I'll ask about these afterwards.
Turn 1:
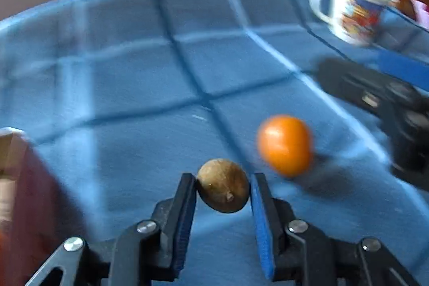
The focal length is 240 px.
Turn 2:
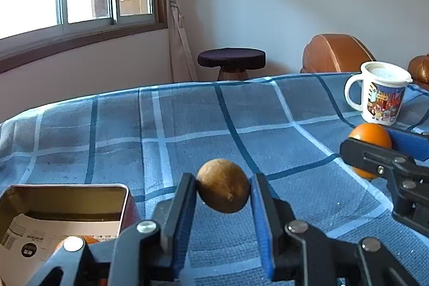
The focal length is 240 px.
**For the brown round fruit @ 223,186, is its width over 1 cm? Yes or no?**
Yes

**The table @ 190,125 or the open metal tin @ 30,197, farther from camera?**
I think the table.

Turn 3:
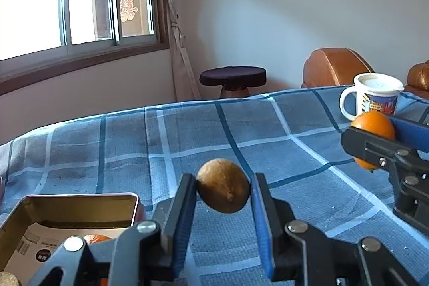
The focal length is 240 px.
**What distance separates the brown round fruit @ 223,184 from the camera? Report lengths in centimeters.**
Roughly 11.2 cm from the viewpoint.

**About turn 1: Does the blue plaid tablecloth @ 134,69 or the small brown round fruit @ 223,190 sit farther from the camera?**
The farther one is the blue plaid tablecloth.

